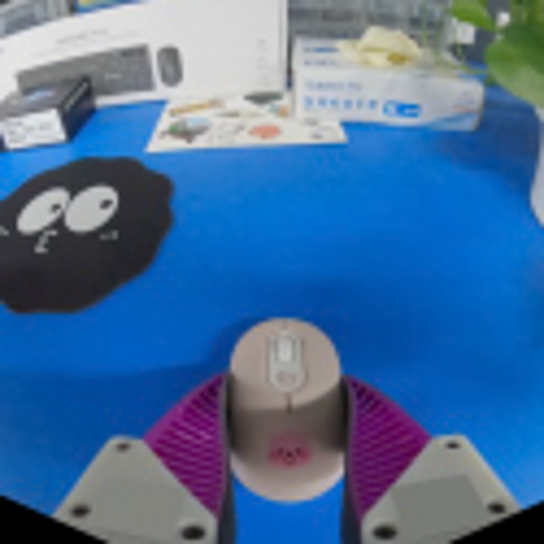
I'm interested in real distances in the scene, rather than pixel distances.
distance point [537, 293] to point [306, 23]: 43.7 cm
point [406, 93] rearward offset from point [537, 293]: 12.9 cm
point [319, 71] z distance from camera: 35.6 cm
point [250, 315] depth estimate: 23.9 cm
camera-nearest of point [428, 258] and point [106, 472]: point [106, 472]
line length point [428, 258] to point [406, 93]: 21.4 cm
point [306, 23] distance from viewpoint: 43.7 cm
